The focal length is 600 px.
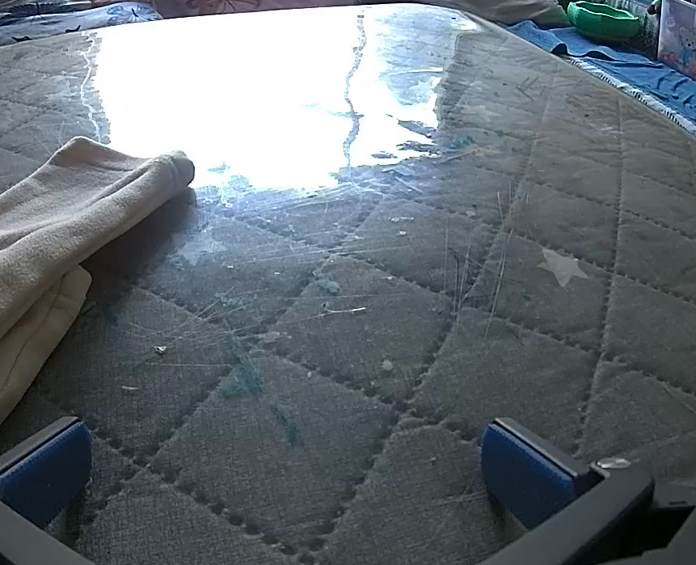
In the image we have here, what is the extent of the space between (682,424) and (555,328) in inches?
2.25

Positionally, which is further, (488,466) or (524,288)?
(524,288)

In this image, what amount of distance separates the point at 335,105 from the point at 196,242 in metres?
0.160

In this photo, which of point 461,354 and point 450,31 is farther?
point 450,31

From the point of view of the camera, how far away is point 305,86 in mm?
374

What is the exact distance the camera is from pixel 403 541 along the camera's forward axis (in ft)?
0.448

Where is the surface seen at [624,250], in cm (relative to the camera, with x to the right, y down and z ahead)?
(12.3, -1.4, 24.8)

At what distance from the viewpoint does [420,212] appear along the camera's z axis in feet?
0.841

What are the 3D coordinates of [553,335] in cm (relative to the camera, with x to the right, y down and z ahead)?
(7.2, 1.8, 20.1)

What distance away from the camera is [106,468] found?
0.145 meters

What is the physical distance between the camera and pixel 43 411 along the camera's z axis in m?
0.157

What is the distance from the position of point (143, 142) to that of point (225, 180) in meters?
0.064

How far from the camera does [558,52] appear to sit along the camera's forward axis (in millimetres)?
1650

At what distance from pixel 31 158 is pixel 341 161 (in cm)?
16.3

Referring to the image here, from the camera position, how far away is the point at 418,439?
0.162 m

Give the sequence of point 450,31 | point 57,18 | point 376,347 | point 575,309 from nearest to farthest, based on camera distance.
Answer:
point 376,347 → point 575,309 → point 450,31 → point 57,18

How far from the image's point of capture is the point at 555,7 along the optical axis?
1.956 metres

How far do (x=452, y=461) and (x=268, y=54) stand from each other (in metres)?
0.359

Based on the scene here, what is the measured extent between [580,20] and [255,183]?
2015 mm

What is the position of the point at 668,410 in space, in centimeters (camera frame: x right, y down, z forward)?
(10.6, 4.1, 17.4)

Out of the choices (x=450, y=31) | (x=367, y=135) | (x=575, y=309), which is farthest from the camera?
(x=450, y=31)

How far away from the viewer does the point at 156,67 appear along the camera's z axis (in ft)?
1.310

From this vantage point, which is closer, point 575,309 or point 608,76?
point 575,309
